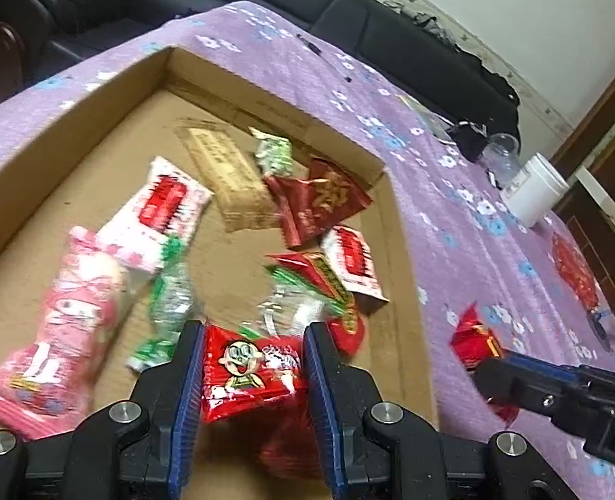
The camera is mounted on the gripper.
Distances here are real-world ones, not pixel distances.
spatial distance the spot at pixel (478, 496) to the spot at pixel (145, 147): 238 millimetres
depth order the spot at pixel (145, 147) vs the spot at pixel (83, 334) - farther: the spot at pixel (145, 147)
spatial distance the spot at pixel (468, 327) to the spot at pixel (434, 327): 113 millimetres
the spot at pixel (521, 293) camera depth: 443 millimetres
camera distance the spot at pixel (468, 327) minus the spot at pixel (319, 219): -75 millimetres
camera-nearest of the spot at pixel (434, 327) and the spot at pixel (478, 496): the spot at pixel (478, 496)
